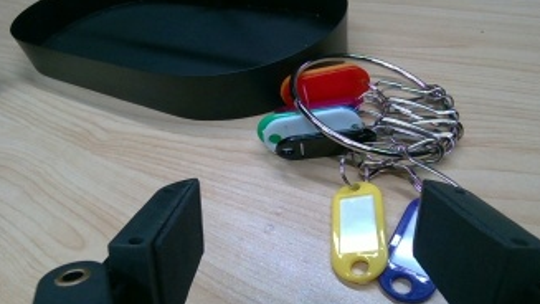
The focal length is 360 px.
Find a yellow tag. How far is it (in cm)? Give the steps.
Pixel: (359, 248)
Opposite edges: (332, 232), (383, 232)
Span in the image = 383 - 332 = 51 px
Real span ≈ 2.0 cm
Distance = focal length · real span / span in the image = 360 · 2.0 / 51 = 14.1 cm
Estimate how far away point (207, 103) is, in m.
0.206
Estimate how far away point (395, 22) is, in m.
0.272
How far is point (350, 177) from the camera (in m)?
0.169
